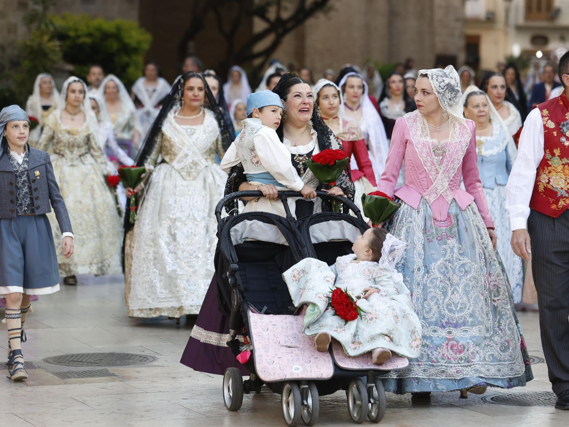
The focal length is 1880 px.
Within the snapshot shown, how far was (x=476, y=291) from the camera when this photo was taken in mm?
11087

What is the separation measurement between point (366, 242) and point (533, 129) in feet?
4.67

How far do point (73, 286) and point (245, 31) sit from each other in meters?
39.4

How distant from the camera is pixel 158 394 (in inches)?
455

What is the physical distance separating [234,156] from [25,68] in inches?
886

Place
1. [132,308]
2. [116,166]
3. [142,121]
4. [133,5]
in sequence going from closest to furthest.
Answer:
[132,308] → [116,166] → [142,121] → [133,5]

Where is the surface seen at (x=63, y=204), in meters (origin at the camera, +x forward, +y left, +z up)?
(13.20, 1.55, 0.07)

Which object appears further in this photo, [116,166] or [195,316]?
[116,166]

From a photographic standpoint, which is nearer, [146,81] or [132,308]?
[132,308]

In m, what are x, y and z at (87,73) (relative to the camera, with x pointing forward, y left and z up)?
(36.66, 3.83, 2.71)

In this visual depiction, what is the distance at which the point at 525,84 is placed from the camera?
4514 centimetres

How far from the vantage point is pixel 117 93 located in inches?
1081

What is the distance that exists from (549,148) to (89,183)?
11169mm

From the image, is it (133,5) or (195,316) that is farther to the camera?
(133,5)

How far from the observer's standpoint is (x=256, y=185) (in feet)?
37.8

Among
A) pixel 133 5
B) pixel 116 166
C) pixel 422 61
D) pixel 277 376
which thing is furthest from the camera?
pixel 422 61

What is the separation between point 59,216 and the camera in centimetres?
1306

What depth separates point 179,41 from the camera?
58517 millimetres

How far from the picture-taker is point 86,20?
38162mm

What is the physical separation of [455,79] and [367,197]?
1116 mm

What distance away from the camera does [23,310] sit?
13.1 meters

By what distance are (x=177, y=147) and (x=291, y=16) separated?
1217 inches

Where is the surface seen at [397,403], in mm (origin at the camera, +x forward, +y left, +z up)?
(11231, -674, -1132)
